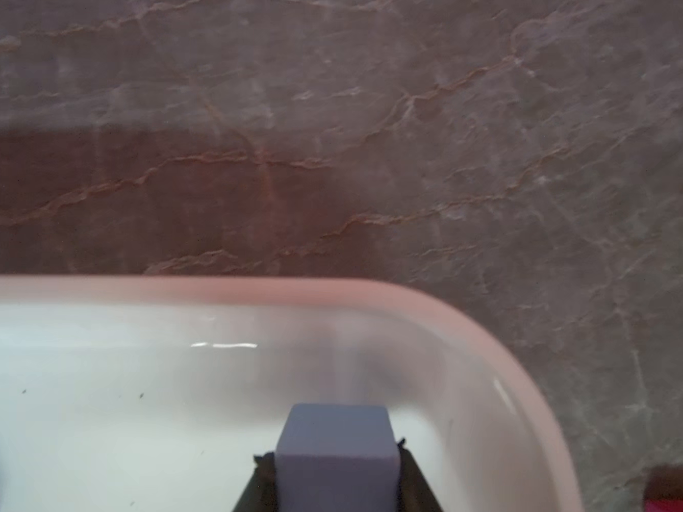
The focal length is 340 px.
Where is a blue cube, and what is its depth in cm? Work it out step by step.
Location: (337, 455)
Endpoints: (277, 493), (397, 495)
Apparent size = √((397 − 277)² + (495 − 493)²) = 120 px
Actual size ≈ 2.7 cm
Depth = focal length × actual size ÷ apparent size = 340 × 2.7 ÷ 120 = 7.7 cm
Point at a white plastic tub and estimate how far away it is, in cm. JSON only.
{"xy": [116, 391], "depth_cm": 12.9}
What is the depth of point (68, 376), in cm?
12.9
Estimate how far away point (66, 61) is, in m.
0.15
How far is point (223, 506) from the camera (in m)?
0.13
